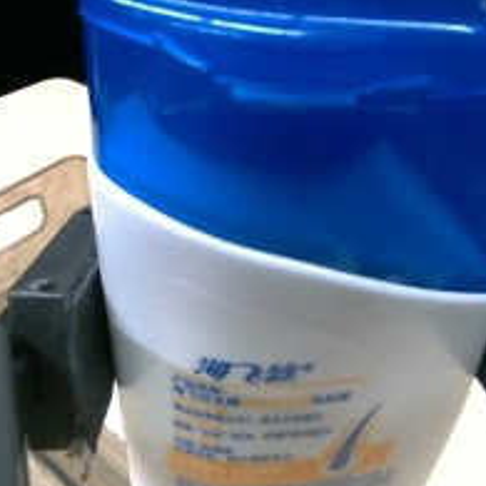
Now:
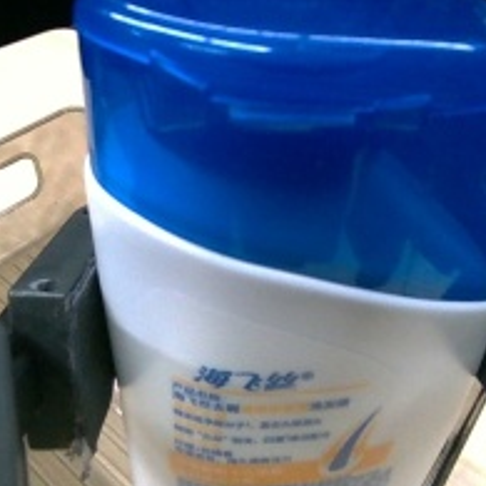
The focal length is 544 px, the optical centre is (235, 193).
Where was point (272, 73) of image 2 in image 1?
moved
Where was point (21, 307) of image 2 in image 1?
on the gripper
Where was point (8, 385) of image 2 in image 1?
on the gripper
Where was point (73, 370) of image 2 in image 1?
on the gripper
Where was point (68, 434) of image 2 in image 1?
on the gripper
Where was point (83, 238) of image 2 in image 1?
on the gripper
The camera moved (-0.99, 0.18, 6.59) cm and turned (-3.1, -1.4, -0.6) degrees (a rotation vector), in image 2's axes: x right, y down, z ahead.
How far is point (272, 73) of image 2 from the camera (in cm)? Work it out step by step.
Match in image 1: it moved, so can't triangulate
Depth ≈ 5.2 cm
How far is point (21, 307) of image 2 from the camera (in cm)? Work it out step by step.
Match in image 1: it moves with the camera, so can't triangulate
Depth ≈ 6.9 cm
